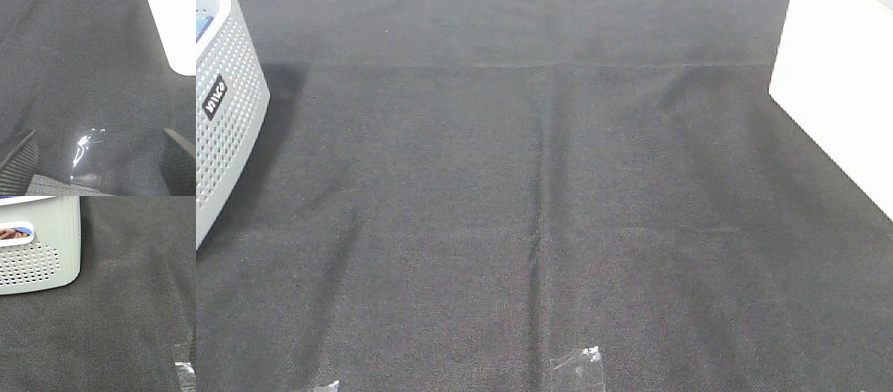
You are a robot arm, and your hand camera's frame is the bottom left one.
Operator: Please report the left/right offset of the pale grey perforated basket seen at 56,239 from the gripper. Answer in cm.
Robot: My estimate is 4.5 centimeters left.
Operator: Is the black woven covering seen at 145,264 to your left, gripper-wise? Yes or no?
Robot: no
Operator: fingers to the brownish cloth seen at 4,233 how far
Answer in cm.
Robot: It's 38.6 centimeters.
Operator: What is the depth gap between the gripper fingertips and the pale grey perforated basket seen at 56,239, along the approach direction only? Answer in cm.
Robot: About 24.5 centimeters along the axis.
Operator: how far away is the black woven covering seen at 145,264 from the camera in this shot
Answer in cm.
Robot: It's roughly 47.9 centimeters from the lens.
